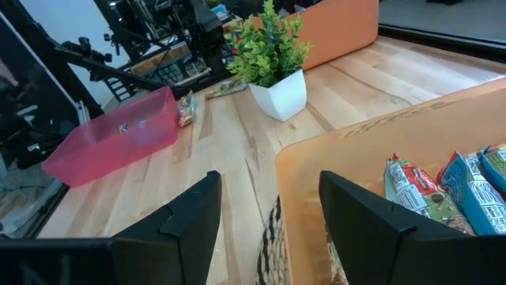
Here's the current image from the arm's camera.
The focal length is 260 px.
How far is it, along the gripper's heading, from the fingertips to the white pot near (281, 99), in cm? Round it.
Along the gripper's pointing direction, the white pot near (281, 99) lies ahead of the fingertips by 29 centimeters.
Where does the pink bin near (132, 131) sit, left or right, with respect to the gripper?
Compared with the jaws, the pink bin near (132, 131) is off to the left.
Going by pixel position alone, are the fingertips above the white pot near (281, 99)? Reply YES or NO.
NO.
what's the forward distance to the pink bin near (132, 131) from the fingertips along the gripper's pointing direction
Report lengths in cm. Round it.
The fingertips would come level with the pink bin near (132, 131) after a forward move of 35 centimeters.
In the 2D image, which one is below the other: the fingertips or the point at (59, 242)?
In the 2D image, the point at (59, 242) is below the fingertips.
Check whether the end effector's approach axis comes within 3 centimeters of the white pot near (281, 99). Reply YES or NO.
NO
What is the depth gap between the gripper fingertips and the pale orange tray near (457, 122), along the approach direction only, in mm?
The axial distance from the jaws to the pale orange tray near (457, 122) is 110 millimeters.
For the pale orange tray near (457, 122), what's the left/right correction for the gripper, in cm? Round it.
With respect to the gripper tips, the lateral displacement of the pale orange tray near (457, 122) is 16 centimeters to the right.
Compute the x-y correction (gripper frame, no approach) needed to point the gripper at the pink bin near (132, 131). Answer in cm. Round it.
Aligning the claw with the pink bin near (132, 131) in gripper coordinates takes 23 centimeters to the left and 10 centimeters down.
